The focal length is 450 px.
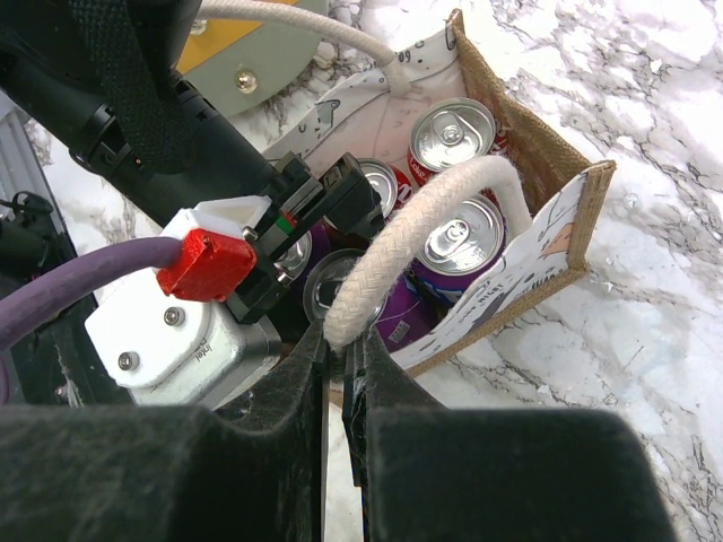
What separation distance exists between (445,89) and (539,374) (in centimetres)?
21.3

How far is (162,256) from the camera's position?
119 millimetres

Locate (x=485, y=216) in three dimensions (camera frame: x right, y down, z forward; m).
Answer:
(0.070, -0.033, 0.258)

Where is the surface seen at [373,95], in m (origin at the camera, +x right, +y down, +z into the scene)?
(0.006, -0.113, 0.281)

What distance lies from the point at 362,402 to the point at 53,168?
2.279ft

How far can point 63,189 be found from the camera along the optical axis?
58.5 cm

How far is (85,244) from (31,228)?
8.6 centimetres

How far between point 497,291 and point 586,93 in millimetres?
241

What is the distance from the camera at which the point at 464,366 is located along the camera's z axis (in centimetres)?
34.8

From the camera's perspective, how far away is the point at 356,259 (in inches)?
10.71

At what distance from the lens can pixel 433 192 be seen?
12.1cm

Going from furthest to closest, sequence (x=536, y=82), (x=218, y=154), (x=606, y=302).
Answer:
(x=536, y=82) > (x=606, y=302) > (x=218, y=154)

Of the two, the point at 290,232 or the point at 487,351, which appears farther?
the point at 487,351

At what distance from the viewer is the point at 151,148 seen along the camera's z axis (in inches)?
6.62

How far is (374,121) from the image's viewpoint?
0.983 ft

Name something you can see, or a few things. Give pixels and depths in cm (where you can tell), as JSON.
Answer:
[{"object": "bag", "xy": [552, 169], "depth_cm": 23.9}, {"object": "cream rope handle", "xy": [417, 225]}]

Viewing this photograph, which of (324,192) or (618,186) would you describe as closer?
(324,192)

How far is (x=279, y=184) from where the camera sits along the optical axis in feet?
0.588
